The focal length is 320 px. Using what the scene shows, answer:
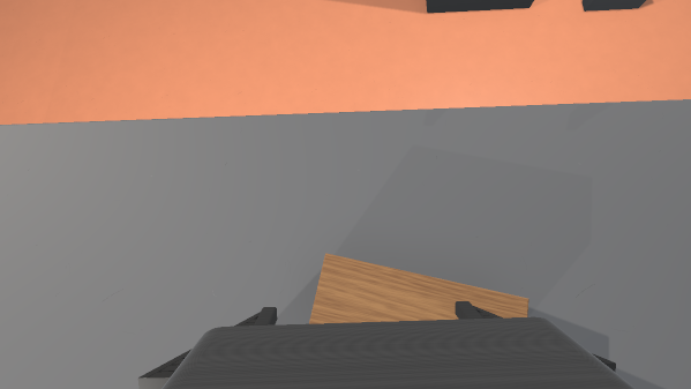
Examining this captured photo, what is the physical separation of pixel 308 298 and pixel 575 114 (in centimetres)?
25.3

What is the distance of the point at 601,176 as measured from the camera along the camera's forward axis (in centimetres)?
24.1

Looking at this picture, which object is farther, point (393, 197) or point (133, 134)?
point (133, 134)

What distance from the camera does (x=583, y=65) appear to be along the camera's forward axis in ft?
4.32

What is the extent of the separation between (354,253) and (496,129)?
0.15 m

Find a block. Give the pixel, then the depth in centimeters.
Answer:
(398, 296), 18.3 centimeters

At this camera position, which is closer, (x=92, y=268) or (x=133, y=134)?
(x=92, y=268)

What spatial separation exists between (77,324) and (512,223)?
1.066 ft

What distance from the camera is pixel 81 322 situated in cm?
23.0

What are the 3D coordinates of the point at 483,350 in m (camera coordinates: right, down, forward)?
(0.036, 0.040, 0.084)

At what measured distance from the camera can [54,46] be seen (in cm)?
146.2

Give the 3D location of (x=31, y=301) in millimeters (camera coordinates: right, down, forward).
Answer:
(-233, 80, 235)

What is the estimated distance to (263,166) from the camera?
25.5cm

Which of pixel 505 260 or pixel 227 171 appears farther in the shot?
pixel 227 171

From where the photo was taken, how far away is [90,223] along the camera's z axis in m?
0.25

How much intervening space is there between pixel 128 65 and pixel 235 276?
161.7 centimetres

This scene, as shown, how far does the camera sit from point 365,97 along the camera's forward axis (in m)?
1.32

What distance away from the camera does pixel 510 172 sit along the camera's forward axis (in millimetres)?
245
